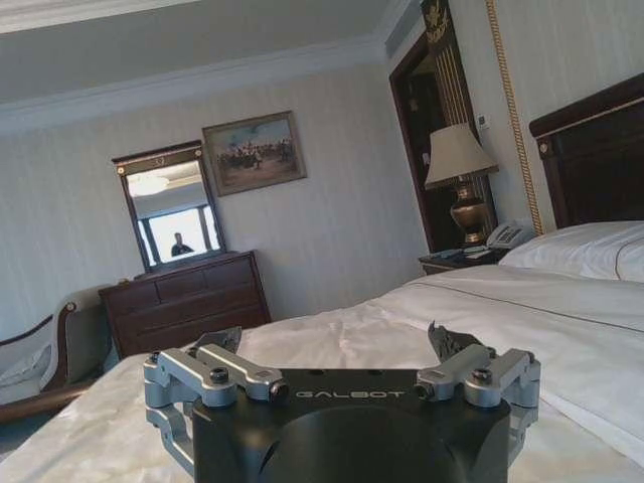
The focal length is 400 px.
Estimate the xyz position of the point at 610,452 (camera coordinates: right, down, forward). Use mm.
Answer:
(357, 254, 477)

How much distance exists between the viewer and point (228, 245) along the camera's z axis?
352.8 centimetres

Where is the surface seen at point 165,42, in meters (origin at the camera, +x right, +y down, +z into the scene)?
(-1.121, -1.493, 2.885)

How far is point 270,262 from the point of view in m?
3.58

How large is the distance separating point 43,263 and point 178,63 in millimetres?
2032

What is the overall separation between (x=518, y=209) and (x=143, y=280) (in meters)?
2.63

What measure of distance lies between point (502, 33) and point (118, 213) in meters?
3.13

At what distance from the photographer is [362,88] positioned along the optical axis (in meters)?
3.67

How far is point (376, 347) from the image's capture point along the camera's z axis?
1.06m

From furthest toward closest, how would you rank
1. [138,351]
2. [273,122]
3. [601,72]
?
[273,122] → [138,351] → [601,72]

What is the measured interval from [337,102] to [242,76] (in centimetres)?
89.0

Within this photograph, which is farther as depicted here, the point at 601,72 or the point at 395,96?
the point at 395,96

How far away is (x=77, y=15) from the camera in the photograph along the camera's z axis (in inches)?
93.59

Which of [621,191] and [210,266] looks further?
[210,266]

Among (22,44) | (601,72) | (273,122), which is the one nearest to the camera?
(601,72)

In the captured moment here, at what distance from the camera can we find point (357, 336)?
1214 mm

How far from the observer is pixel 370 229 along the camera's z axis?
12.149 ft

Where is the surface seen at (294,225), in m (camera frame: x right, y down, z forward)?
(-0.210, -0.171, 3.606)

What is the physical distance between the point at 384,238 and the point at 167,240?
1962 millimetres

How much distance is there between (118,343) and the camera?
295.5 cm

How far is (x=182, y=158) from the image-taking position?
342.4cm

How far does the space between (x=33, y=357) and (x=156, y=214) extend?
138.3 centimetres

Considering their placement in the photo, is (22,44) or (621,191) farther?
(22,44)
